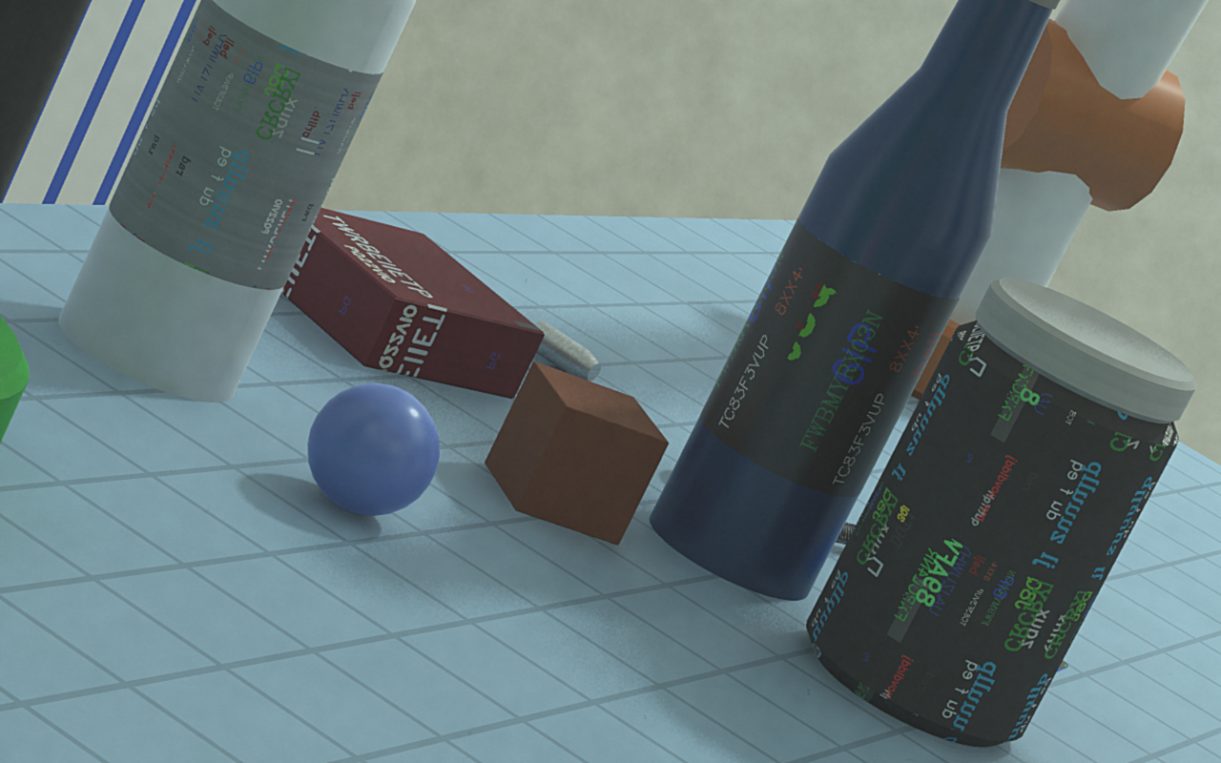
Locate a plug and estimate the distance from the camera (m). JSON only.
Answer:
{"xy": [567, 353], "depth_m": 1.417}

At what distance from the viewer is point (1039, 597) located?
1.193 metres

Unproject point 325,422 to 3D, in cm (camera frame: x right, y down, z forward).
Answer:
(-8.5, 1.2, 113.7)

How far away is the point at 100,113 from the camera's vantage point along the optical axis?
1.934 meters

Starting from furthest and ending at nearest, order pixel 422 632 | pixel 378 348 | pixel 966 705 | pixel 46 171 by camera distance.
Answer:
pixel 46 171, pixel 378 348, pixel 966 705, pixel 422 632

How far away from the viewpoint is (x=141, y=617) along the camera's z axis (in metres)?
0.991

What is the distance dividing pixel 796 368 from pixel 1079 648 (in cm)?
20.6

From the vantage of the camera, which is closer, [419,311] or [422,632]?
[422,632]

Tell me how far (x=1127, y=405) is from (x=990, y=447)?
44mm

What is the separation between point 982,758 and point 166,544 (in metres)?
0.297

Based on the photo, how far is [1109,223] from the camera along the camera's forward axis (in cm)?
359.2

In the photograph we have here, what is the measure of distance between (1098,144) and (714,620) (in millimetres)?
485

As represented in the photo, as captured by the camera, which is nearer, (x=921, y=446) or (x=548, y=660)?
(x=548, y=660)

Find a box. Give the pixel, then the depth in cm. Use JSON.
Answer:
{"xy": [409, 306], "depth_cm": 130.4}

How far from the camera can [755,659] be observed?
119.9 centimetres

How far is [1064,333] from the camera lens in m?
1.177

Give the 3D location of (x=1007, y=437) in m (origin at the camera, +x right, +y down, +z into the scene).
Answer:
(0.123, 0.017, 1.181)

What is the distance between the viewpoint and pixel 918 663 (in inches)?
47.13

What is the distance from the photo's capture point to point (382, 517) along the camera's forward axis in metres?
1.161
